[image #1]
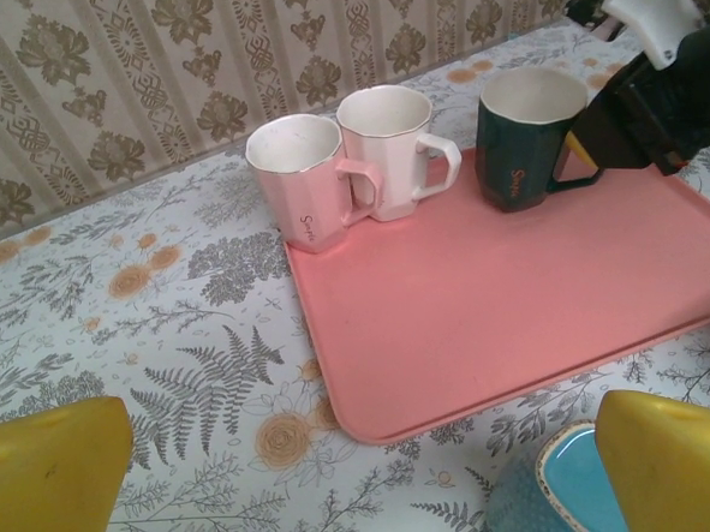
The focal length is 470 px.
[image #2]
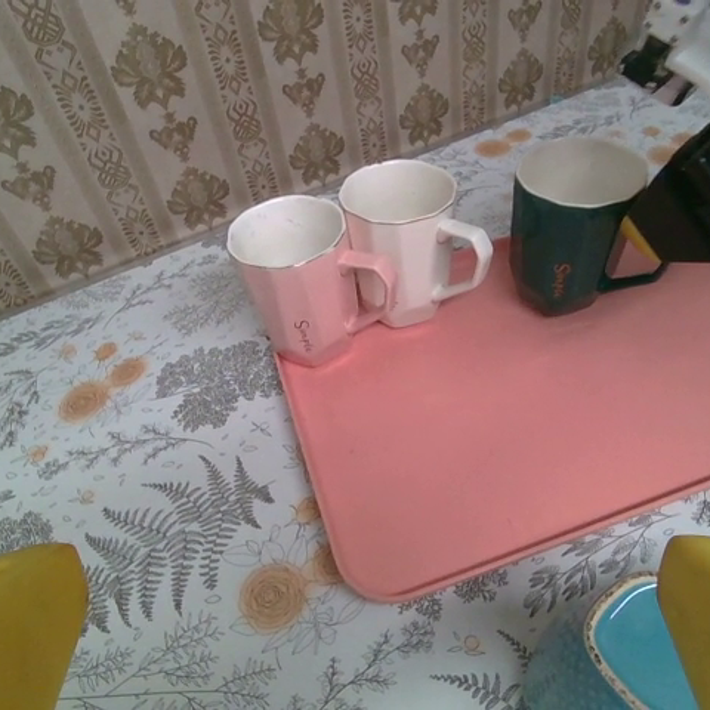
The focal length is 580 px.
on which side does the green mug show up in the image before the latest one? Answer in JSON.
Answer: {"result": "right"}
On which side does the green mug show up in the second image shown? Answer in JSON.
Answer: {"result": "right"}
